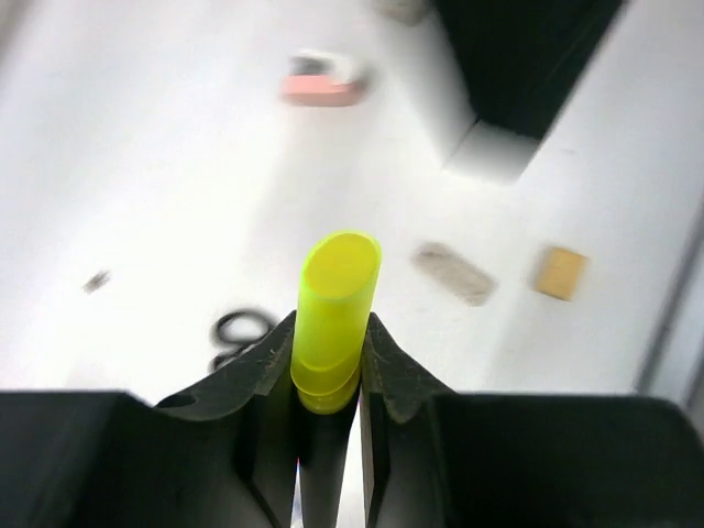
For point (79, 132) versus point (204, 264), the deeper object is point (79, 132).
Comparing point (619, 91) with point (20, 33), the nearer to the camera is point (619, 91).
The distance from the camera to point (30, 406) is 3 centimetres.
